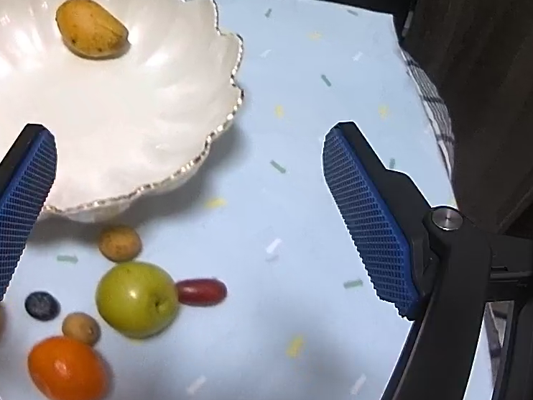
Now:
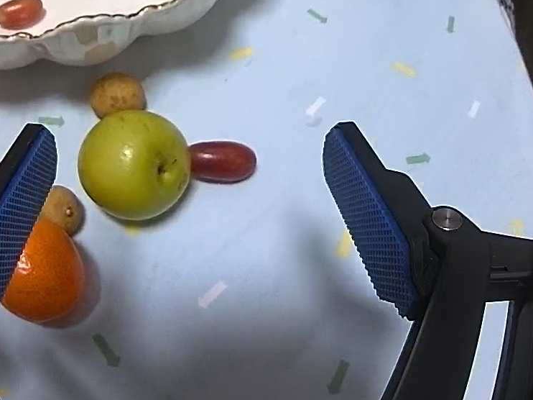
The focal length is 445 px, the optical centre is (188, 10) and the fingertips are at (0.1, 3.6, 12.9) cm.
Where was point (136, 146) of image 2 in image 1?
[139, 290]
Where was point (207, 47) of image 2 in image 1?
[188, 198]
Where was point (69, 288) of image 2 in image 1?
[95, 385]
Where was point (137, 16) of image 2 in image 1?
[136, 194]
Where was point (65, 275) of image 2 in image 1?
[92, 376]
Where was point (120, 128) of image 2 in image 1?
[127, 277]
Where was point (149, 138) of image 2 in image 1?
[148, 284]
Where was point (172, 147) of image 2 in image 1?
[165, 289]
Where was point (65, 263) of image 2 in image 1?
[86, 365]
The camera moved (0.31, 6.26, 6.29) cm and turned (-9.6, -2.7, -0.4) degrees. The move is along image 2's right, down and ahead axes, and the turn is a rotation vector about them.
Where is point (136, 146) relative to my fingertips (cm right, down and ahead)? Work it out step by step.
In image 1: (139, 290)
Lens distortion: too large to triangulate
Estimated depth ≈ 16.6 cm
Right of the camera ≈ -2.0 cm
Down from the camera ≈ 5.3 cm
From the fingertips = (right, down, depth) - fingertips = (-2.0, 5.3, 16.6) - (0.1, 3.6, 12.9) = (-2.1, 1.7, 3.7) cm
If I closed now, would that point be between the fingertips? no
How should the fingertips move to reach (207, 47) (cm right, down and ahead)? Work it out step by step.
In image 1: (188, 198)
Lens distortion: too large to triangulate
Estimated depth ≈ 25.9 cm
Right of the camera = (x - centre x) * depth / focal length = (207 - 188) * 25.9 / 445 = 1.1 cm
Down from the camera = (y - centre y) * depth / focal length = (47 - 10) * 25.9 / 445 = 2.2 cm
From the fingertips = (right, down, depth) - fingertips = (1.1, 2.2, 25.9) - (0.1, 3.6, 12.9) = (1.0, -1.4, 13.0) cm
If I closed now, would that point be between the fingertips? no
